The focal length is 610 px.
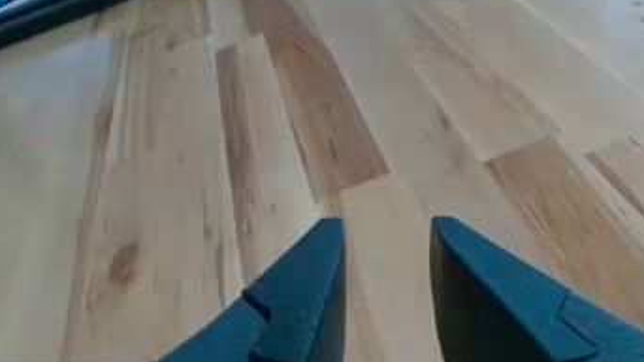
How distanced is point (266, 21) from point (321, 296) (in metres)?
0.478

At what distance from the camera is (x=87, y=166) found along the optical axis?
1.409 feet

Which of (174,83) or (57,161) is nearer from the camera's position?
(57,161)

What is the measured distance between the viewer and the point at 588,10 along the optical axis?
1.254ft

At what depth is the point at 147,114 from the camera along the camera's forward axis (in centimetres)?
46.3

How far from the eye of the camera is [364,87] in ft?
1.303

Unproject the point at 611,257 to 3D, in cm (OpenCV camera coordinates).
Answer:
(11.7, 3.1, 24.5)

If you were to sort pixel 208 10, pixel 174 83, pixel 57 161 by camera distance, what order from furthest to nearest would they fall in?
pixel 208 10, pixel 174 83, pixel 57 161

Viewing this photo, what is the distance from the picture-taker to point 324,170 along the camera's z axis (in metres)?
0.345

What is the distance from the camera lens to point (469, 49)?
0.391 meters

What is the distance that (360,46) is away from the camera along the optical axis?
0.441 m

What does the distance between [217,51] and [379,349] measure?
1.088 ft

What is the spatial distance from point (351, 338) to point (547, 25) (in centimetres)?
24.7

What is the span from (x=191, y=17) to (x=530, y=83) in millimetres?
362

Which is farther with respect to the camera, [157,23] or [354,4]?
[157,23]

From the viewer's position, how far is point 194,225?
343mm

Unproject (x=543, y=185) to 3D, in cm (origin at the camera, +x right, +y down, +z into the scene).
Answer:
(10.4, 0.2, 28.5)

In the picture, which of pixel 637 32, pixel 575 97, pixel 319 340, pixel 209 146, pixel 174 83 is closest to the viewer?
pixel 319 340

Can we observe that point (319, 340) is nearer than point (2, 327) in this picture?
Yes

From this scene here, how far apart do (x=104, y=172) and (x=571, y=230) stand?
0.300m

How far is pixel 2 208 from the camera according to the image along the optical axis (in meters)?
0.422

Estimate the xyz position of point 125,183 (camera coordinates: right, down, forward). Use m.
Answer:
(-0.126, 0.001, 0.397)

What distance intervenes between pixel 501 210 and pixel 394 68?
15.3 centimetres
